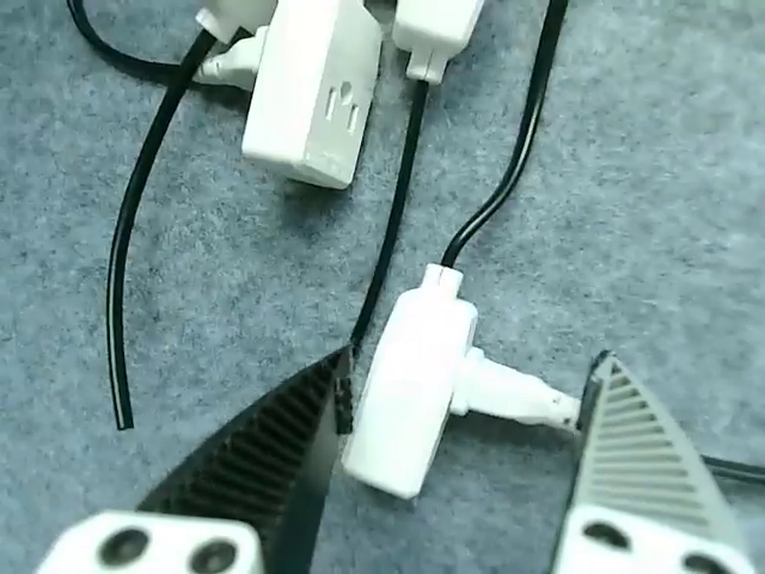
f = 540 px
[request] Drag the plug horizontally toward the nearest side edge of the frame. Which of its sides is at the back, right or left?
[reply] left
[request] To get the plug out of the picture by the shortest sideways route, do I slide it left or right?
[reply] right
